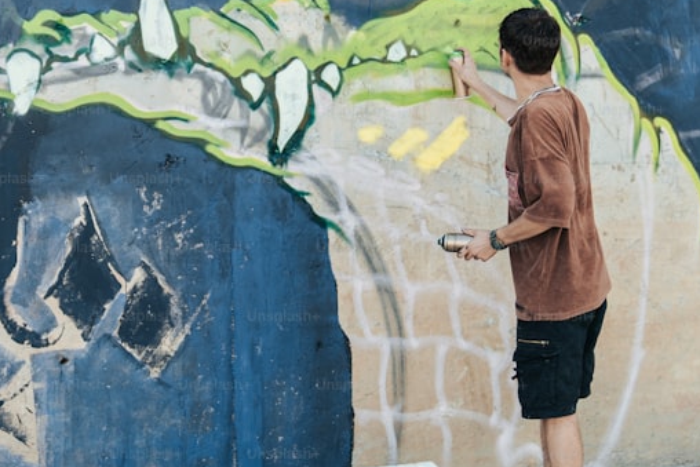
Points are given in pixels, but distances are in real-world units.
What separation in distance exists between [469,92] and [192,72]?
109 centimetres

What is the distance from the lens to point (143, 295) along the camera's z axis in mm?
4288

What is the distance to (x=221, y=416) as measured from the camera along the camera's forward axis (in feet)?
14.5

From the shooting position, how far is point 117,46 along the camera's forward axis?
4.18 meters

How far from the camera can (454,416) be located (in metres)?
4.75

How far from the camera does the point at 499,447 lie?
15.9ft

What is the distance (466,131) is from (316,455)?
135 cm

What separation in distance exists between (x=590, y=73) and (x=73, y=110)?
81.0 inches

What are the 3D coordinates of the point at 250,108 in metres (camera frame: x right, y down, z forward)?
(-0.36, -0.46, 4.38)

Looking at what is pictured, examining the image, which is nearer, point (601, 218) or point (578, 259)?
point (578, 259)

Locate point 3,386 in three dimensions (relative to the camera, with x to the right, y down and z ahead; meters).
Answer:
(-1.20, 0.53, 4.10)

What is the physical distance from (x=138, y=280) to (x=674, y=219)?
221cm

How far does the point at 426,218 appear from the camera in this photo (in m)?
4.65

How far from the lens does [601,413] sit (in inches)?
196

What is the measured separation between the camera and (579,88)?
4.87m

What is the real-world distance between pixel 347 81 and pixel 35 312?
142cm

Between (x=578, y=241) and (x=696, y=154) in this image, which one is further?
(x=696, y=154)

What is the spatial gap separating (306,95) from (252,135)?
0.25m

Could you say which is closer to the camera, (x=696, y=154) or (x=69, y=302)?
(x=69, y=302)

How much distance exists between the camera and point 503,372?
4815 millimetres

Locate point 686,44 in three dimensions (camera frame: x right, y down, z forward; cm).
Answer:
(135, -76, 504)
